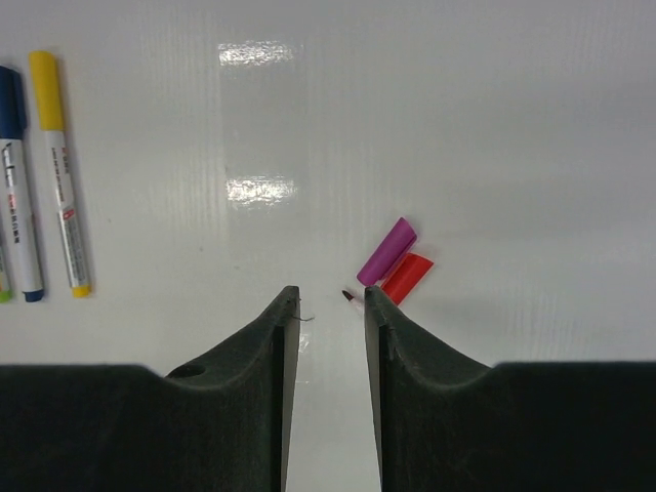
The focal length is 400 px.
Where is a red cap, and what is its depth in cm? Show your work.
Pixel: (413, 267)
Edges: (396, 267), (415, 284)
Size in the image = √((415 - 396)² + (284 - 267)²) = 25 px
Actual size ≈ 1.4 cm
Depth = focal length × actual size / size in the image = 400 × 1.4 / 25 = 22.4 cm
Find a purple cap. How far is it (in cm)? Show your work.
Pixel: (397, 243)
Edges: (365, 285), (410, 226)
Size in the image = √((410 - 365)² + (285 - 226)²) = 74 px
Actual size ≈ 4.1 cm
Depth = focal length × actual size / size in the image = 400 × 4.1 / 74 = 22.2 cm
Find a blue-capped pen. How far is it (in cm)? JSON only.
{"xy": [22, 238], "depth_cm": 24.2}
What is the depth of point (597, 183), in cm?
20.4
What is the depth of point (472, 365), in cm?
7.6
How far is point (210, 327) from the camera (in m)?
0.25
